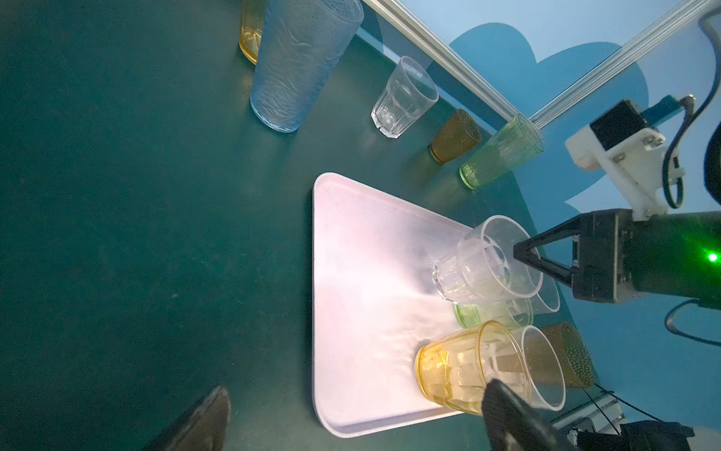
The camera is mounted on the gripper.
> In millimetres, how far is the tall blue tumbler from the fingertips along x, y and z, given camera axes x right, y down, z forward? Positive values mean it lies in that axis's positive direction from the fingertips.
(-38, -221, 118)
